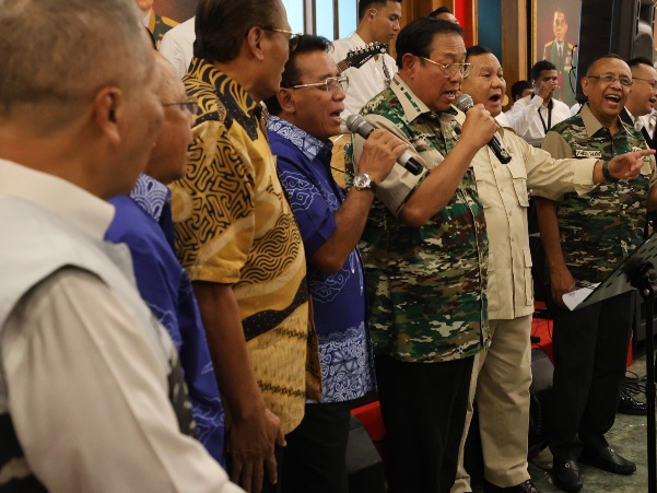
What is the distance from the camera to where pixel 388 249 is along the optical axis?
2.62 meters

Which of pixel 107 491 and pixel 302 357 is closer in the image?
pixel 107 491

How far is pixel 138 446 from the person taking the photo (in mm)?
874

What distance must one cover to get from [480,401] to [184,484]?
2424 millimetres

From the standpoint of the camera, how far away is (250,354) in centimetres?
191

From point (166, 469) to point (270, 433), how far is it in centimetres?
90

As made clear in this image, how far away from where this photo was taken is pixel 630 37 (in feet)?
21.7

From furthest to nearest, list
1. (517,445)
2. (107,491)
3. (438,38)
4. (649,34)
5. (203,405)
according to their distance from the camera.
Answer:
(649,34)
(517,445)
(438,38)
(203,405)
(107,491)

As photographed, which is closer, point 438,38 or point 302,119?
point 302,119

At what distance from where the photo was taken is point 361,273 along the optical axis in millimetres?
2281

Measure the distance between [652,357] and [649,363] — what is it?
50 millimetres

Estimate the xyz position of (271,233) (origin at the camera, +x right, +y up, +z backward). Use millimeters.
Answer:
(-111, 26, -1895)

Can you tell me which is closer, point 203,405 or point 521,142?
point 203,405

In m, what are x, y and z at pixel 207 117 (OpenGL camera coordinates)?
(-0.22, 0.24, -1.77)

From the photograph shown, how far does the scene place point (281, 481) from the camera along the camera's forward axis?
2.14 m

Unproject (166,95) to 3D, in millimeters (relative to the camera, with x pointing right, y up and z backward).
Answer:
(-215, 201, -1292)

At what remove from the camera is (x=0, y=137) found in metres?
0.95

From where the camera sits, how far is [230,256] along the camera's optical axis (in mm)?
1733

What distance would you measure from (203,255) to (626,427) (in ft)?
9.53

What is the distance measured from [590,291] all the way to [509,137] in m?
0.62

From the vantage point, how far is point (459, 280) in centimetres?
259

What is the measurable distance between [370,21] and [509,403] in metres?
2.28

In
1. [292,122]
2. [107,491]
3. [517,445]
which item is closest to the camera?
[107,491]
